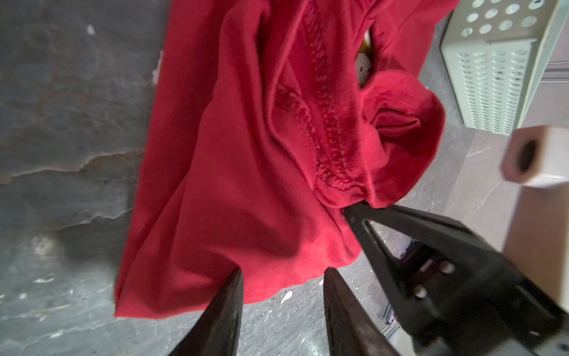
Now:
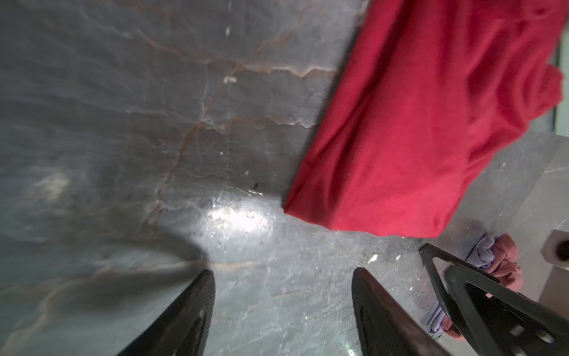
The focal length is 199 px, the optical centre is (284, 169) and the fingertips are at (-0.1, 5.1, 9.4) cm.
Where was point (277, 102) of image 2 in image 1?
[43, 208]
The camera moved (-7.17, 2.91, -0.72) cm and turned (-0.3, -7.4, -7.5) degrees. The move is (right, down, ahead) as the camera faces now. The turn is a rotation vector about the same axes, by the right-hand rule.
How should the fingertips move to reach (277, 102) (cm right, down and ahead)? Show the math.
Match in image 1: (43, 208)
Lens distortion: small
Corrected for the turn = (43, 208) rotated by (0.3, 7.4, 7.5) degrees = (96, 176)
Disparity in x = 96 − 277 = -181 px
Pixels from centre = 96 − 284 = -188 px
Depth = (focal length × move right − pixels from centre × move ahead) / disparity = (199 × (-7.17) − (-188) × (-0.72)) / (-181) = (-1426.83 − 135.36) / (-181) = -1562.19 / (-181) = 8.6 cm
Right of the camera ≈ -0.3 cm
Down from the camera ≈ -2.7 cm
From the fingertips = (right, down, depth) − fingertips = (-0.3, -2.7, 8.6) − (-0.1, 5.1, 9.4) = (-0.2, -7.8, -0.8) cm
If I closed now, would that point be between the fingertips? no
